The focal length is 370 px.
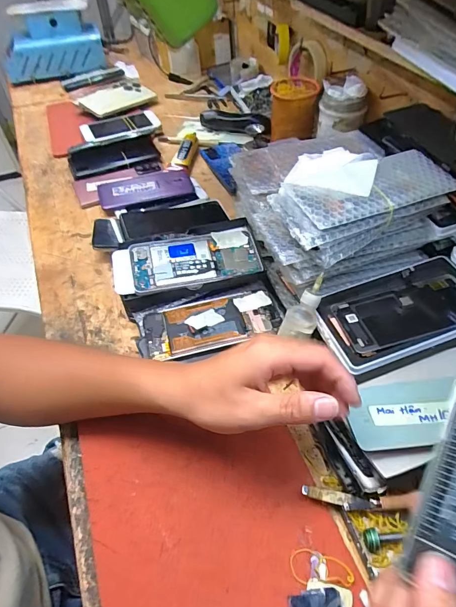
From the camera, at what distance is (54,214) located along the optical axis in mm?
619

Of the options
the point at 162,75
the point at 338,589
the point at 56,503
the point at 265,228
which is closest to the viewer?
the point at 338,589

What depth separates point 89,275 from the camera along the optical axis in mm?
528

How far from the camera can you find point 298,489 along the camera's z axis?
32.6 centimetres

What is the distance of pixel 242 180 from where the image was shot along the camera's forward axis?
46.8 cm

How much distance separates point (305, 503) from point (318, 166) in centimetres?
36.2

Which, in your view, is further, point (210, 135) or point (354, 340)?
point (210, 135)

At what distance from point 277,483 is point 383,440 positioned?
10.3cm

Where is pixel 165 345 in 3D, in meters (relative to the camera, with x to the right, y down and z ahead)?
(-0.071, 0.049, 0.421)

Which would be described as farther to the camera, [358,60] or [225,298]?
[358,60]

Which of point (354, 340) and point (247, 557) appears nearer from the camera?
point (247, 557)

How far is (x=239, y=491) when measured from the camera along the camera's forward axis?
0.330 m

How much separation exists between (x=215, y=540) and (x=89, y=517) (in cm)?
11.3

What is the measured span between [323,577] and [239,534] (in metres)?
0.075

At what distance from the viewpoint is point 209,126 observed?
0.787m

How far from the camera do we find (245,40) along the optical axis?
3.175ft

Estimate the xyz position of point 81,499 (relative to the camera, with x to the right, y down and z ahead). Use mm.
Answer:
(-135, 181, 329)

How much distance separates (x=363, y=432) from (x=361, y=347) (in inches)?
3.50

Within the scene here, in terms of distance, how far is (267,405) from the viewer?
10.20 inches

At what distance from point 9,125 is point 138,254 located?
1.727 m

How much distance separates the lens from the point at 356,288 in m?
0.427

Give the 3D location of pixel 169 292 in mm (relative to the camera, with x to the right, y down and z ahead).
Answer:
(-70, -12, 452)

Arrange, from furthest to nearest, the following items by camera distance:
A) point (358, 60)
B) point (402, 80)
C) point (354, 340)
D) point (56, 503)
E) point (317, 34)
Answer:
point (317, 34) → point (358, 60) → point (402, 80) → point (56, 503) → point (354, 340)
